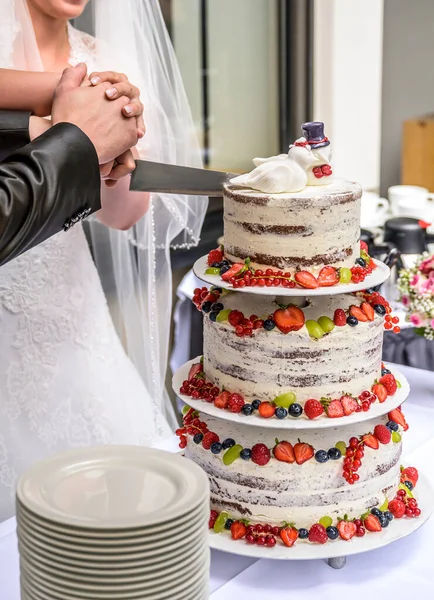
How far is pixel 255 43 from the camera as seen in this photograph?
5.26 meters

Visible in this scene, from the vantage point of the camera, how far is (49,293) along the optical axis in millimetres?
2047

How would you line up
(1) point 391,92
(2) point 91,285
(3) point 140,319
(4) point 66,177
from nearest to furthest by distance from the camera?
(4) point 66,177
(2) point 91,285
(3) point 140,319
(1) point 391,92

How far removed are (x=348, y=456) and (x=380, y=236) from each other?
2.32m

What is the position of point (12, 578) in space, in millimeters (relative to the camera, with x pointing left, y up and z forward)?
(320, -435, 1254)

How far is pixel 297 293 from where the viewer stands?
1.21m

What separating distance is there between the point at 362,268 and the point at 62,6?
109 centimetres

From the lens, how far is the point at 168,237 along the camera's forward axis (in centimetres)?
253

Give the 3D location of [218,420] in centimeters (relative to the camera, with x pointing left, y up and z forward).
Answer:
(0, -20, 135)

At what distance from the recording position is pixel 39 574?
86 cm

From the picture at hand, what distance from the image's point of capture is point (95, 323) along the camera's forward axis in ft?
7.07

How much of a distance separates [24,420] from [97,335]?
0.98ft

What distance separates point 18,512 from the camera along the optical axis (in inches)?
34.8

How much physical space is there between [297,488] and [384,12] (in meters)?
5.89

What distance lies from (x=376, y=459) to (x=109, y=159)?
72cm

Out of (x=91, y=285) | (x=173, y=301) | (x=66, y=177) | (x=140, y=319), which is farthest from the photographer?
(x=173, y=301)

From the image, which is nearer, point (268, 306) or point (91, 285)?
point (268, 306)

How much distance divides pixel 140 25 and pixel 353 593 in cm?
167

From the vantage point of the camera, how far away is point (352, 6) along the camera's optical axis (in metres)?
5.23

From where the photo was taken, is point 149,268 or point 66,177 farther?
point 149,268

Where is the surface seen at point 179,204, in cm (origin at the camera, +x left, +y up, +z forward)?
(12, 30, 254)

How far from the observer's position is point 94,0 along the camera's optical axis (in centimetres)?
223

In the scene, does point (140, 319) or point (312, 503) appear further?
point (140, 319)
